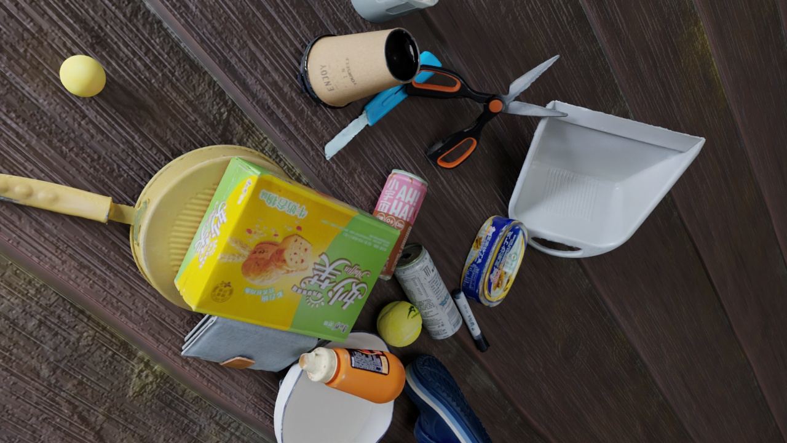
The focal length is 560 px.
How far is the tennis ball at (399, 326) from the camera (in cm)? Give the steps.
Edge pixels: (399, 300), (399, 347)
Actual span ~ 6.7 cm
Apparent span = 347 - 300 = 47 px
Depth = focal length * actual span / apparent span = 560 * 6.7 / 47 = 79.8 cm
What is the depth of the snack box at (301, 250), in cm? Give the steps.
Edge pixels: (199, 224), (367, 298)
Actual span ~ 20.8 cm
Apparent span = sqrt((367 - 199)**2 + (298 - 224)**2) = 184 px
Depth = focal length * actual span / apparent span = 560 * 20.8 / 184 = 63.3 cm
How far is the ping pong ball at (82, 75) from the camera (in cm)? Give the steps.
Edge pixels: (59, 75), (105, 75)
Actual span ~ 4.6 cm
Apparent span = 105 - 59 = 46 px
Depth = focal length * actual span / apparent span = 560 * 4.6 / 46 = 56.0 cm
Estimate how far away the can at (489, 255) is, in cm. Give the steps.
Edge pixels: (511, 218), (476, 301)
Actual span ~ 14.5 cm
Apparent span = sqrt((511 - 476)**2 + (301 - 218)**2) = 90 px
Depth = focal length * actual span / apparent span = 560 * 14.5 / 90 = 90.2 cm
